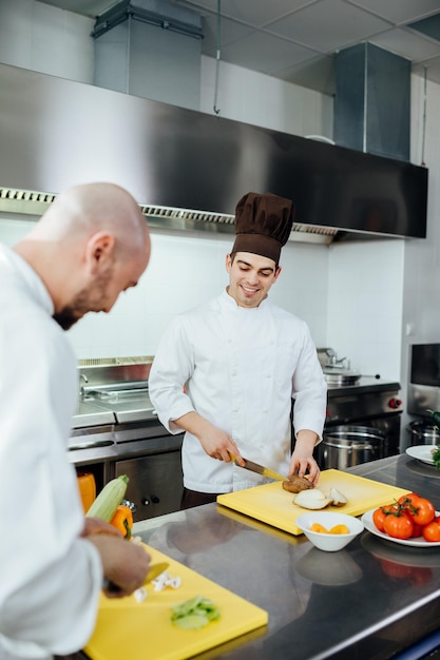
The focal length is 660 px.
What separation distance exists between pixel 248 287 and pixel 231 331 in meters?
0.19

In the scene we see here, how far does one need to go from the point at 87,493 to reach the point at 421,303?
279 cm

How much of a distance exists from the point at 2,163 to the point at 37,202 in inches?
16.0

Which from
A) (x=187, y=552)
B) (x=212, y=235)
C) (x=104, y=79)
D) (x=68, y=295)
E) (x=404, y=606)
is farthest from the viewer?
(x=212, y=235)

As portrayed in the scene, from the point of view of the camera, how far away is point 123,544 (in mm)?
987

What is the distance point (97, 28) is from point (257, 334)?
7.07ft

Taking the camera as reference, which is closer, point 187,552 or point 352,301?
point 187,552

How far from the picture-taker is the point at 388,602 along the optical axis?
1.31 metres

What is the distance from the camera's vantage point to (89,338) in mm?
3730

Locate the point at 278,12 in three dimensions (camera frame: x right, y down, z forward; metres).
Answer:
(0.32, -1.77, 3.67)

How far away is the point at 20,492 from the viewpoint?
0.77m

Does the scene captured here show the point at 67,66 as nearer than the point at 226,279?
Yes

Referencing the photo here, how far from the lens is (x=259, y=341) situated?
2.48 m

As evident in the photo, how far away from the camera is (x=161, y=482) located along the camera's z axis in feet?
10.4

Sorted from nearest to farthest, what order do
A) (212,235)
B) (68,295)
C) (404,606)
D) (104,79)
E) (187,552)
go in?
1. (68,295)
2. (404,606)
3. (187,552)
4. (104,79)
5. (212,235)

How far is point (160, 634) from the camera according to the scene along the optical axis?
1.15 meters

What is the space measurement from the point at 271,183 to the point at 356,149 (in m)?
0.94

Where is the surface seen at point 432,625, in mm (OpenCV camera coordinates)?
(435, 608, 1350)

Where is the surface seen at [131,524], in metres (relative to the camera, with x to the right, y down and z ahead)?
(-0.21, 0.46, 1.55)

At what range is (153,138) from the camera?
10.5 ft

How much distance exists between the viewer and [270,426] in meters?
2.47

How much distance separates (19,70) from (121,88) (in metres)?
0.74
